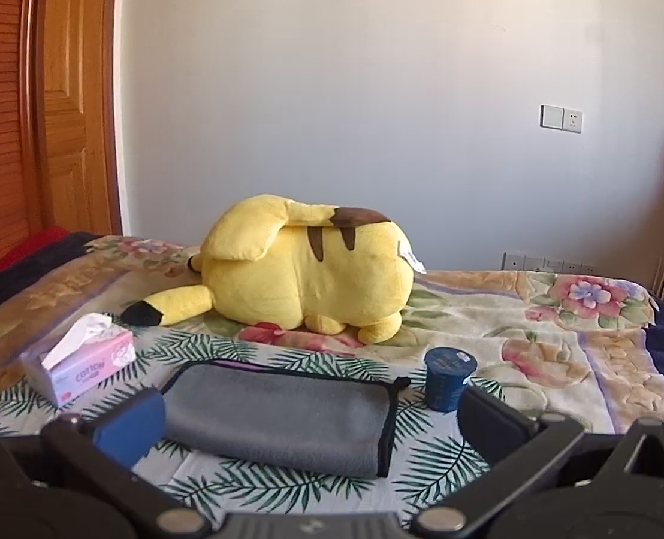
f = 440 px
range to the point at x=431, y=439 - 48.8cm
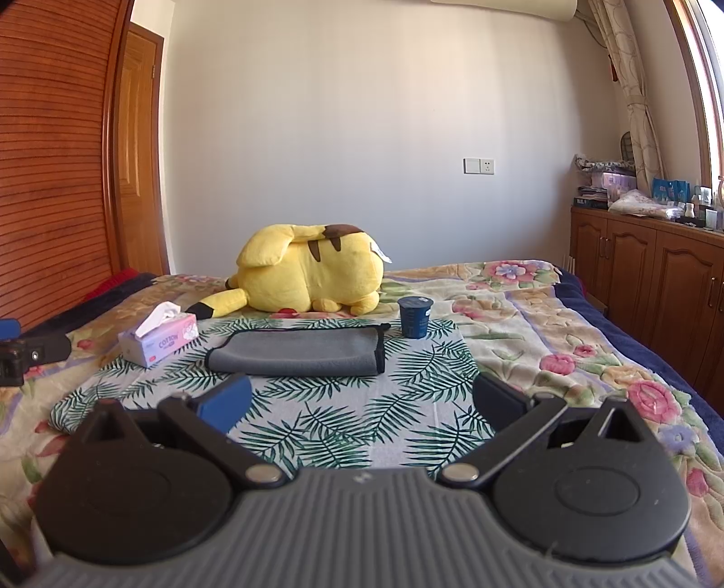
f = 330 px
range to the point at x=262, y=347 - 57.6cm
